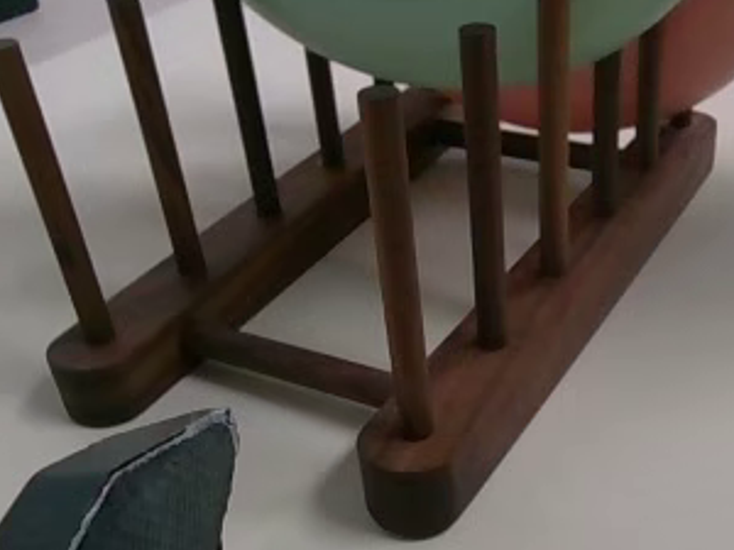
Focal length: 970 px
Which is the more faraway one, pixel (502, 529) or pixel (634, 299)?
pixel (634, 299)
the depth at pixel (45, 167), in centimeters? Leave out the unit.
25.1
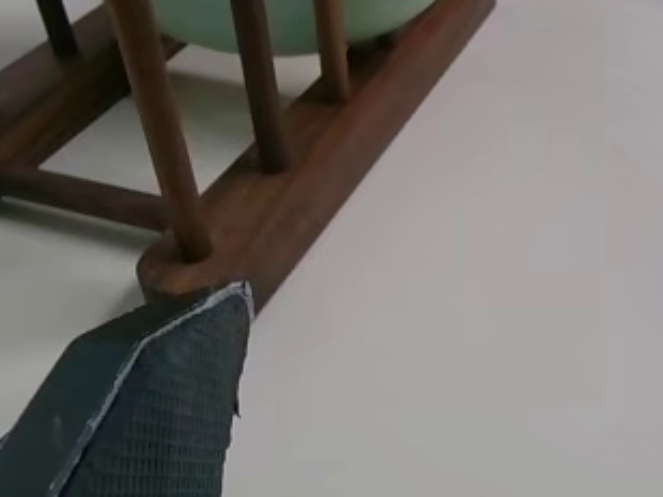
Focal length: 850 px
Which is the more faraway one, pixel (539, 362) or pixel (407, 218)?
pixel (407, 218)
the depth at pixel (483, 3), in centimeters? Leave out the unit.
32.2
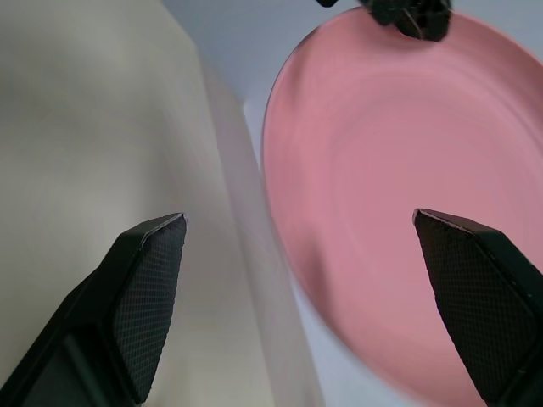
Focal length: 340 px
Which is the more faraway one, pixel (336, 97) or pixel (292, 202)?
pixel (336, 97)
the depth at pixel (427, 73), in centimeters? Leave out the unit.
20.1
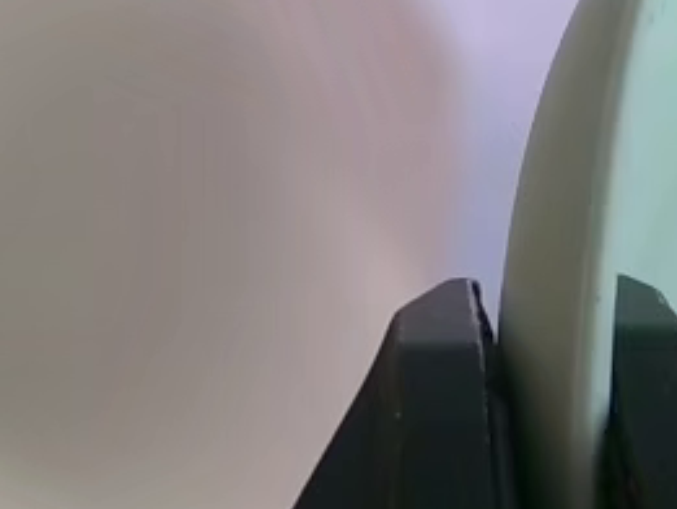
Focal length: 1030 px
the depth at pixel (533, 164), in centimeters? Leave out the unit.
8.7
